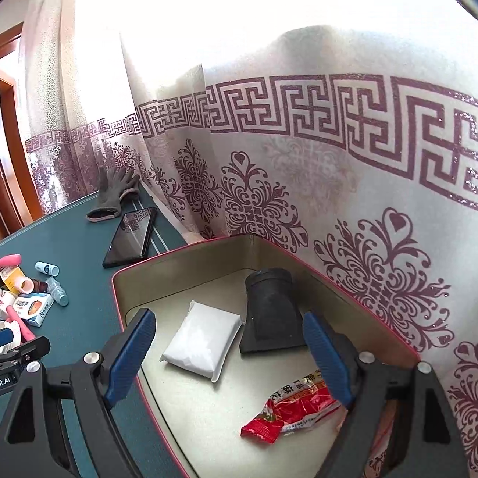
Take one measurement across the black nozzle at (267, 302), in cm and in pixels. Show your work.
True span ≈ 7.9 cm
Edges: (263, 269), (273, 351)
Span in pixels = √((273 - 263)² + (351 - 269)²) = 83 px
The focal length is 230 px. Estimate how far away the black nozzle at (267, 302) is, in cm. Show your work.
Depth = focal length × true span / span in pixels = 230 × 7.9 / 83 = 21.9 cm
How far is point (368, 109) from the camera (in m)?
0.078
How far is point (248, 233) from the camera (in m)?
0.274
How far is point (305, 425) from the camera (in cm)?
12.0
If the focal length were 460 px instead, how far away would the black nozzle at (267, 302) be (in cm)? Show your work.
Depth = focal length × true span / span in pixels = 460 × 7.9 / 83 = 43.8 cm
